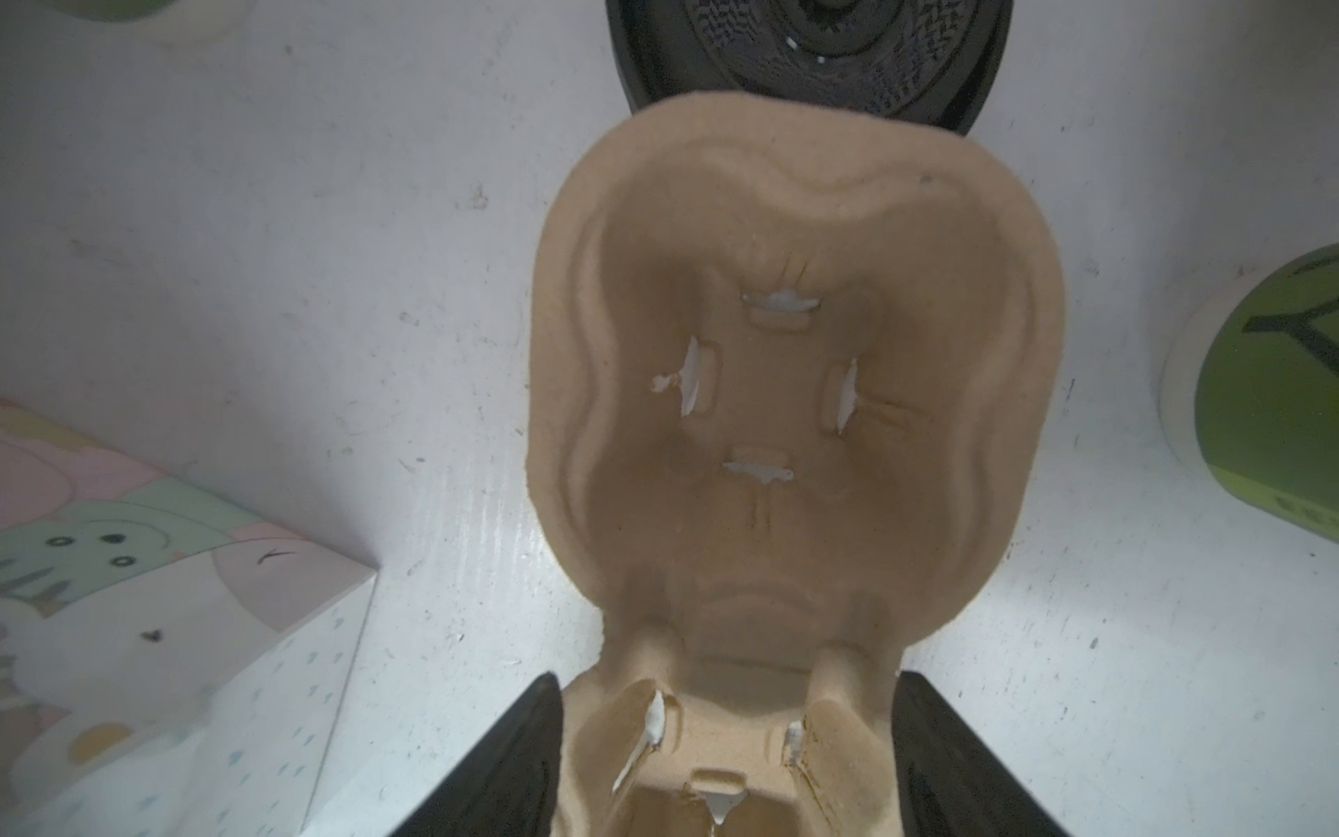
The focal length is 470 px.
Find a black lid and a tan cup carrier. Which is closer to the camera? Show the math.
Black lid: at (811, 44), depth ≈ 9.3 cm
Tan cup carrier: at (790, 405), depth ≈ 12.6 cm
Compare the depths: 9.3 < 12.6
Closer to the camera: black lid
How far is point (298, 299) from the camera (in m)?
0.132
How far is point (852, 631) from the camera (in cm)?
9.7
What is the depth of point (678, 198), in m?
0.086
